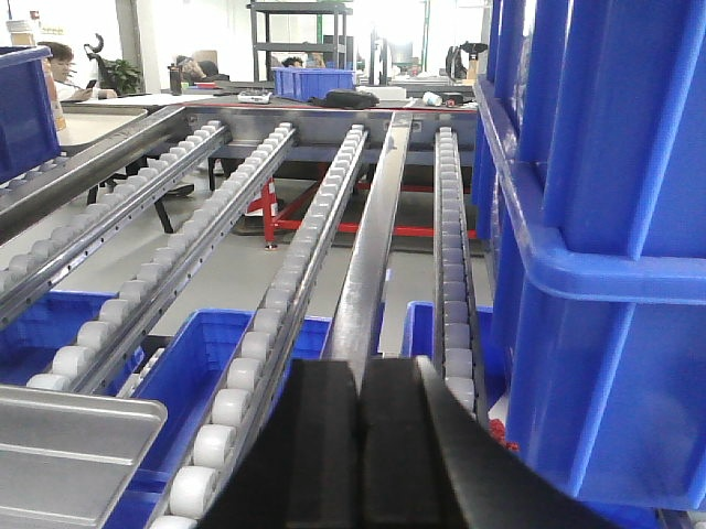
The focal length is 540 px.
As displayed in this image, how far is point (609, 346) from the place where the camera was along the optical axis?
0.27m

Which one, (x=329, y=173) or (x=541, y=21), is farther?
(x=329, y=173)

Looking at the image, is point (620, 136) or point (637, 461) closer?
point (620, 136)

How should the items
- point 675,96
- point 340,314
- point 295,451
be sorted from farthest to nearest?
point 340,314
point 675,96
point 295,451

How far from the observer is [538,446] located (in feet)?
0.99

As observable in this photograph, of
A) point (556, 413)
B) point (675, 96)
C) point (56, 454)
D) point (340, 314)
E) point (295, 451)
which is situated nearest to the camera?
point (295, 451)

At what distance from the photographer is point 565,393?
11.15 inches

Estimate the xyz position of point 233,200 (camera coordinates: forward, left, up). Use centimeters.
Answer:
(80.9, 17.9, 6.8)

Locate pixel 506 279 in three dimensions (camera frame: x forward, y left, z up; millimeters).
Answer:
(448, -127, -28)

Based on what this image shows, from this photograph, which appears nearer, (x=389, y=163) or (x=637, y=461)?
(x=637, y=461)

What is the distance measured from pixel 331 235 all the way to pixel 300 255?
0.343 ft

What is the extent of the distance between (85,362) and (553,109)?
0.43 metres

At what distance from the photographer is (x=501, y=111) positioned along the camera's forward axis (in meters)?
0.50

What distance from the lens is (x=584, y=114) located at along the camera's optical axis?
0.814ft

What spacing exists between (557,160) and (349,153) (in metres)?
0.78

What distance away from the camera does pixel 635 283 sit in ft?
0.78

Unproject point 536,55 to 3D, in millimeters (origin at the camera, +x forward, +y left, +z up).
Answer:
(275, -92, 96)

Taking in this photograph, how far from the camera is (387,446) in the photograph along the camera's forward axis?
0.09m

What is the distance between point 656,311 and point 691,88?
4.18 inches

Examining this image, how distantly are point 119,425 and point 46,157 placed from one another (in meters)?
0.68

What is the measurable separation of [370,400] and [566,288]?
170 mm

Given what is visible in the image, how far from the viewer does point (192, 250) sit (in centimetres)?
68.8

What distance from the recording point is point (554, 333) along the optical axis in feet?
0.95
